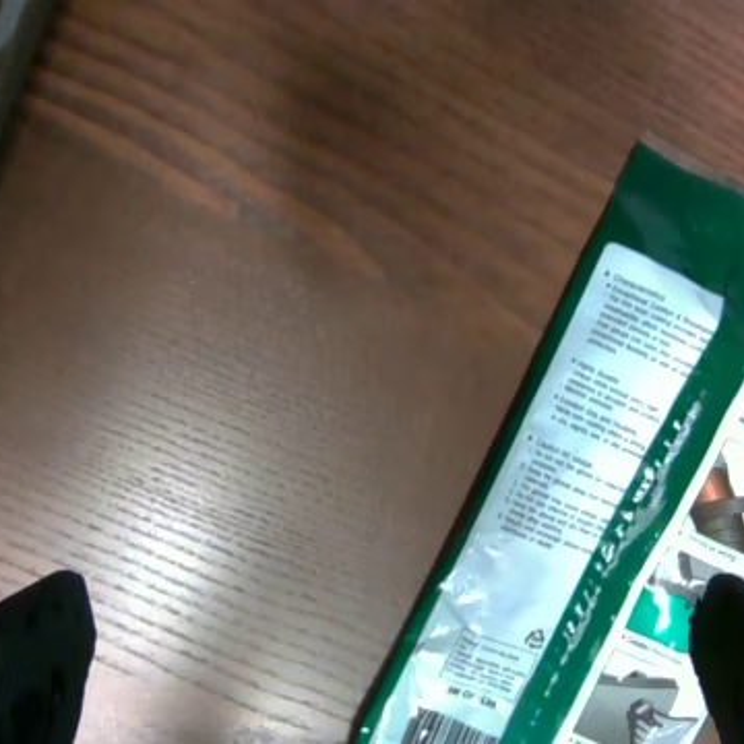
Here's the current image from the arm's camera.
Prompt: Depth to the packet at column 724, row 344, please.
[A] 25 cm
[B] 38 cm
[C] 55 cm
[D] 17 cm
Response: A

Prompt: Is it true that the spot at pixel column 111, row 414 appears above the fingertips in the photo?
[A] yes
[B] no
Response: A

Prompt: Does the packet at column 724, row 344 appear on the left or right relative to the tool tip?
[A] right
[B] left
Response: A

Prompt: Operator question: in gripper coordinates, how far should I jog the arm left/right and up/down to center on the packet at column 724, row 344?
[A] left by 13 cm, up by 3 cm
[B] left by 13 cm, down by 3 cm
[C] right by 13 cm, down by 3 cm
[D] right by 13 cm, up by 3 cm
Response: C

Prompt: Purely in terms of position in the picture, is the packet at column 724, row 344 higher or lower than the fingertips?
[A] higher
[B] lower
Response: A

